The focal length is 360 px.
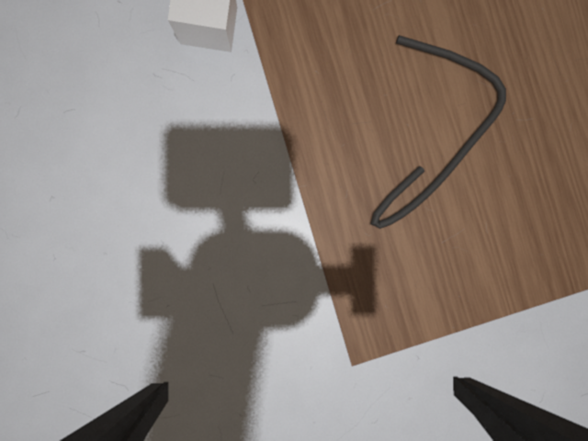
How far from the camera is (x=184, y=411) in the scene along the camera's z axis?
0.850ft

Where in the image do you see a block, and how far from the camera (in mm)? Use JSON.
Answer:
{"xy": [204, 23], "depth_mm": 229}

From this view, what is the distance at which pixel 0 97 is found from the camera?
0.252 meters

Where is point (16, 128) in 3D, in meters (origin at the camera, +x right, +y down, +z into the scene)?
(-0.194, -0.064, 0.253)

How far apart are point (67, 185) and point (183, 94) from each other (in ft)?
0.339

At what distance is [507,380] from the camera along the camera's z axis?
273 millimetres

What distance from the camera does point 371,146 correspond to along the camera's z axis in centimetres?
26.6

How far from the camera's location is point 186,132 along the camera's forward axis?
0.851 feet

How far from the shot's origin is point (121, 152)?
257 millimetres

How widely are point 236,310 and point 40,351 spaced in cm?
13.9

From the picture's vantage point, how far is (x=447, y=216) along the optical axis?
269 mm

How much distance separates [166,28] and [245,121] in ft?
0.284

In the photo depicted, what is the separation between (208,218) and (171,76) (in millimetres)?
104

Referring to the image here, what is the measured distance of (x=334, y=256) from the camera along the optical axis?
264 millimetres

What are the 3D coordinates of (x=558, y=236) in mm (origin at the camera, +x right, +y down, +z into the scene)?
(200, 12, 274)
